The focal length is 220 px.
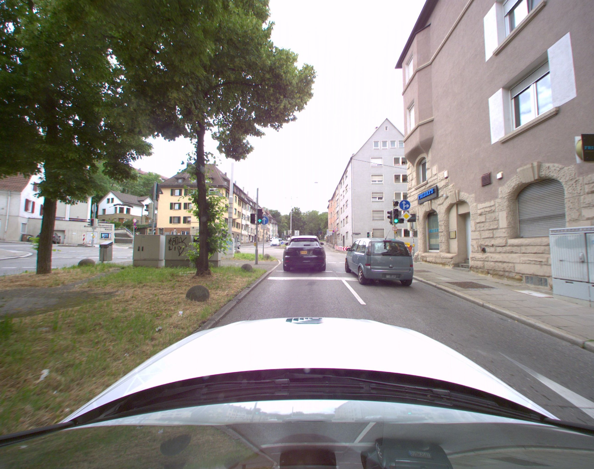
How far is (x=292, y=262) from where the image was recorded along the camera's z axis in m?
9.51

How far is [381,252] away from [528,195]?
513 cm

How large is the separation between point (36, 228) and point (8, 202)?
13.7 feet

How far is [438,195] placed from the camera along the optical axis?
11523 millimetres

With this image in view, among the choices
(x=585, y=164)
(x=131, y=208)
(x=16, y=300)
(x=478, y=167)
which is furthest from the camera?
(x=131, y=208)

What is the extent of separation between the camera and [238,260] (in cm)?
1384

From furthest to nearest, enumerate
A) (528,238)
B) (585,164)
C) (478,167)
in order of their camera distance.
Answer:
1. (478,167)
2. (528,238)
3. (585,164)

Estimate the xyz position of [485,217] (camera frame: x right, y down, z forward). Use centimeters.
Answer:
(705, -60, 849)

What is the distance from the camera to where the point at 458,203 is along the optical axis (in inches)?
408

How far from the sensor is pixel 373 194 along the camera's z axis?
3332 centimetres

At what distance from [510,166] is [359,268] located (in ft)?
19.9

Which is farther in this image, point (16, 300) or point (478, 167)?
point (478, 167)

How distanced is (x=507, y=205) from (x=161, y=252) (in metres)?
13.4

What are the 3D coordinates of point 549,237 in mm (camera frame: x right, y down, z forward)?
(6245, 117, 5588)

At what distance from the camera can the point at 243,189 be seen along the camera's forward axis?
74919mm

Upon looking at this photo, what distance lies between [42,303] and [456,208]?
13913 mm

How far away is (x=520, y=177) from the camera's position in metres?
7.11

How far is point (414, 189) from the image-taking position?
14093mm

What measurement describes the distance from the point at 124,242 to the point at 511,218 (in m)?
47.3

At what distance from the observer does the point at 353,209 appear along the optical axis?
33263 mm

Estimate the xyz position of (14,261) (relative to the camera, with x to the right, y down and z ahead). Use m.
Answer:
(-14.46, 1.42, 11.22)

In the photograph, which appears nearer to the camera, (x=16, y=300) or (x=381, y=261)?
(x=16, y=300)

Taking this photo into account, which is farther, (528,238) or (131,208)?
(131,208)
